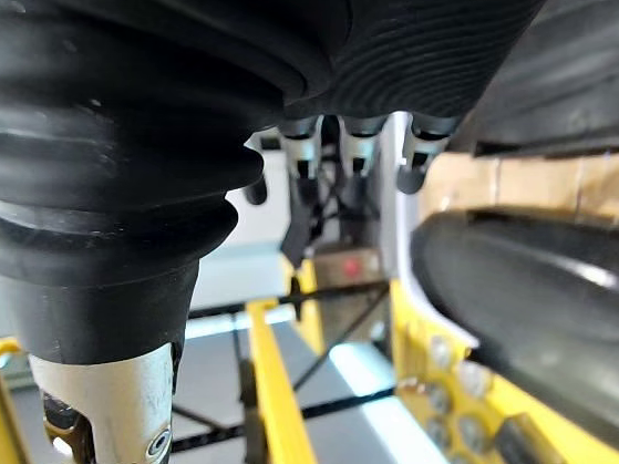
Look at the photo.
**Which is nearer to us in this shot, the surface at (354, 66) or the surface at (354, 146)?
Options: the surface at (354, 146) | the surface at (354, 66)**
the surface at (354, 66)

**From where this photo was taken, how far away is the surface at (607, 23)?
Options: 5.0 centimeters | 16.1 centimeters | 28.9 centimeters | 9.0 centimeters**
16.1 centimeters

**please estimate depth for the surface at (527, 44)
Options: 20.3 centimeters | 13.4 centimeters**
20.3 centimeters

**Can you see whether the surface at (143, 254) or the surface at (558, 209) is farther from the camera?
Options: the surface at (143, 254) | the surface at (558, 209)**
the surface at (558, 209)

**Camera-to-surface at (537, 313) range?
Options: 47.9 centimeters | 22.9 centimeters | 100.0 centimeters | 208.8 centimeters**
22.9 centimeters

